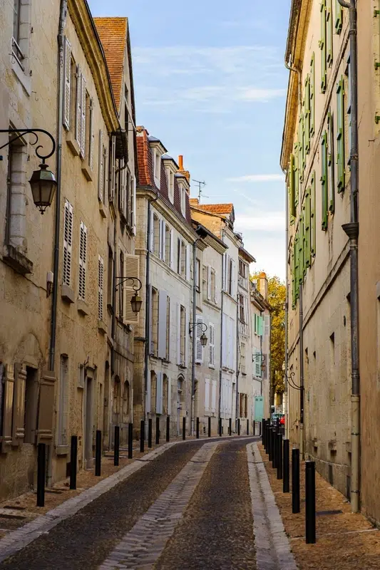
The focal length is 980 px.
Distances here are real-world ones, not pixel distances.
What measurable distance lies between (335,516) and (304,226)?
1110 centimetres

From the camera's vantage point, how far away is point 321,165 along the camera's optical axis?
1722 centimetres

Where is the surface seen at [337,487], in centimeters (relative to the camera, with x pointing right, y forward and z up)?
(216, 1441, -297)

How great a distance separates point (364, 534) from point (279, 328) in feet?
203

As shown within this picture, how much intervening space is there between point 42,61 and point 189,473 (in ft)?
26.2

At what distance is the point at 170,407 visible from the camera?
38281mm

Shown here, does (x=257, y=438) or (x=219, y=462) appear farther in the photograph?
(x=257, y=438)

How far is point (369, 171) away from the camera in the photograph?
11.1 m

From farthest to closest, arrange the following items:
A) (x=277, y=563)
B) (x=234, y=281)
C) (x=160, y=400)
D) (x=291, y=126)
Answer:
(x=234, y=281)
(x=160, y=400)
(x=291, y=126)
(x=277, y=563)

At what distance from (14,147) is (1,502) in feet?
14.8

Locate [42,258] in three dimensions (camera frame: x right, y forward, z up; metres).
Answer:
(-2.14, 14.24, 0.39)

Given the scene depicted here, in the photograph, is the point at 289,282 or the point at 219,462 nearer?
the point at 219,462

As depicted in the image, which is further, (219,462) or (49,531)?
(219,462)

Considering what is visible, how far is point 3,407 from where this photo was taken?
12.0 meters

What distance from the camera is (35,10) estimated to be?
13.5 metres

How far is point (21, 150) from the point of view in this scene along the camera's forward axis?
12.8m

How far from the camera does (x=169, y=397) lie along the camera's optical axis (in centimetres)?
3809

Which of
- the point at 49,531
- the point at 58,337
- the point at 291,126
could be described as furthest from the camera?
the point at 291,126

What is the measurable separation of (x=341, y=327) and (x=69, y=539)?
20.5ft

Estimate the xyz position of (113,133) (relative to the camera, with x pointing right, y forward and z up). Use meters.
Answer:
(-1.85, 23.86, 3.67)

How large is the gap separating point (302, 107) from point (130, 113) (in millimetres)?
7100

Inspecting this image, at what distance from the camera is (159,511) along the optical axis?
11.7 meters

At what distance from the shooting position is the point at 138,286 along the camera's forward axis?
96.7ft
